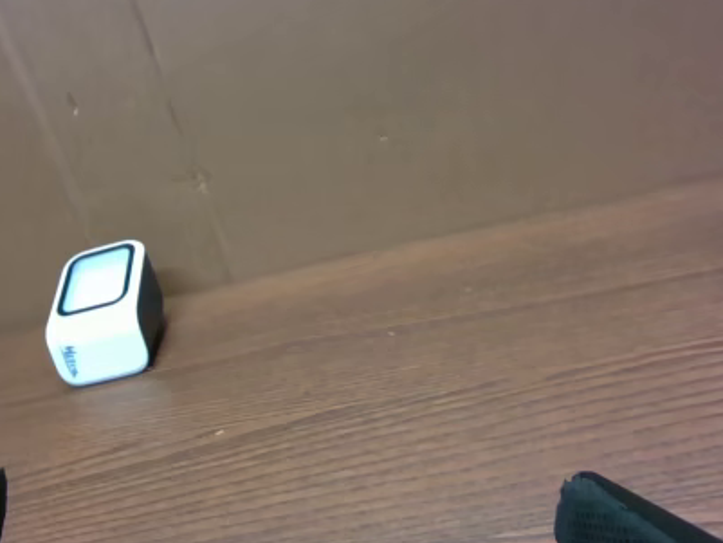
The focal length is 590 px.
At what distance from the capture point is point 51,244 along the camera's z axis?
63.4cm

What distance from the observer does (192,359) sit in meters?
0.521

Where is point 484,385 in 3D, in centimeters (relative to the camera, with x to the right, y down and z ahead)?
(8.1, 7.7, 40.8)

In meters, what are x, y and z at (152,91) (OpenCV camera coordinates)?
(-0.211, -0.182, 0.568)

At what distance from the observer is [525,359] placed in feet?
1.390

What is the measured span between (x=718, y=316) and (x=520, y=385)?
14.4cm

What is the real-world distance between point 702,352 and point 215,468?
322 mm

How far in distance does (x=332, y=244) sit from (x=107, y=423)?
0.299m

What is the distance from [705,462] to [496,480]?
0.335 feet

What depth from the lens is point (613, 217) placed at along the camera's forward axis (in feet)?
1.958

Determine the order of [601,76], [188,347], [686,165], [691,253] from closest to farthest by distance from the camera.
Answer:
[691,253] < [188,347] < [601,76] < [686,165]

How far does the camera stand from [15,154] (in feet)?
1.932

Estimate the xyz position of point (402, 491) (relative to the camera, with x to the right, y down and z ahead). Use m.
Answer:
(0.022, 0.125, 0.336)

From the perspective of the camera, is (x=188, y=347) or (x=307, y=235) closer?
(x=188, y=347)

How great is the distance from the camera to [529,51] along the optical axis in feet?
1.860

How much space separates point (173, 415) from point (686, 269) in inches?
16.35

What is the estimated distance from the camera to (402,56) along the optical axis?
1.852 feet

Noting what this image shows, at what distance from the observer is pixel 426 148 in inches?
23.68

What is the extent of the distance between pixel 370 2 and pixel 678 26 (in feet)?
0.898

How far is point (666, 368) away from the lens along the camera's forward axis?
0.390 m

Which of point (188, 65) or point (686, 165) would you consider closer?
point (188, 65)

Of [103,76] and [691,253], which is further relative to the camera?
[103,76]

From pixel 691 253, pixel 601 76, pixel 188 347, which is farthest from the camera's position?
pixel 601 76
